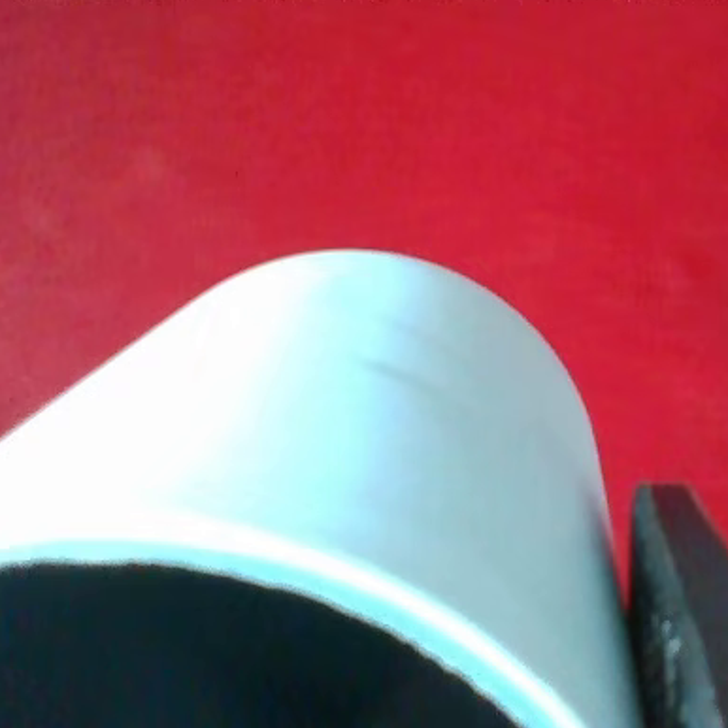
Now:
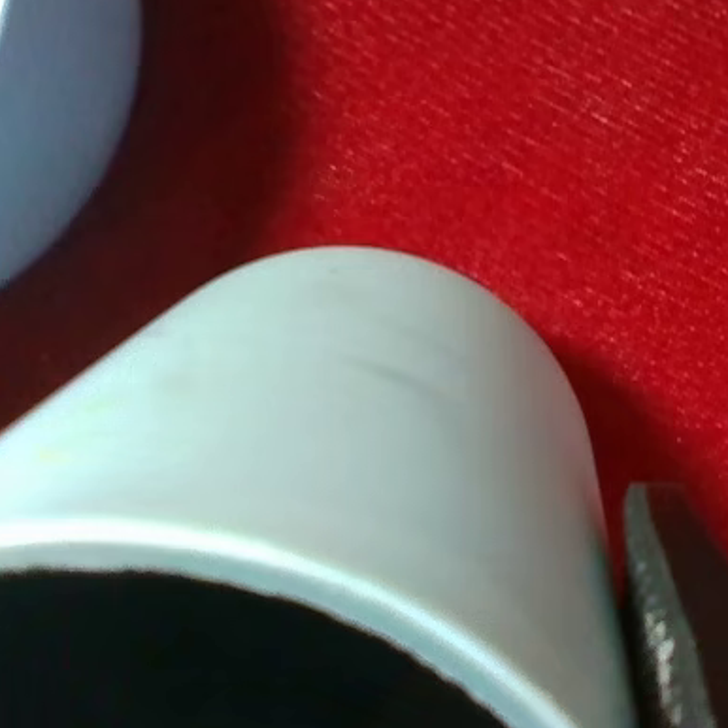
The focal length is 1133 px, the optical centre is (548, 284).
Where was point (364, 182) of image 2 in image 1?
out of view
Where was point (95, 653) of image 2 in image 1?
on the gripper
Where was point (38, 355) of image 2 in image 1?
out of view
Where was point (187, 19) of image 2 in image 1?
out of view
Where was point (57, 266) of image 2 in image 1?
out of view
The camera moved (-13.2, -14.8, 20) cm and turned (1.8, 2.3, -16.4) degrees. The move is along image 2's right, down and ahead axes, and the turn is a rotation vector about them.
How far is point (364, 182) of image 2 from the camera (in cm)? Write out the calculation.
In image 1: out of view, so can't triangulate
Estimated depth ~ 19.2 cm
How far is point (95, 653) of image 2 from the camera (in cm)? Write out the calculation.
In image 1: it moves with the camera, so can't triangulate
Estimated depth ~ 8.8 cm
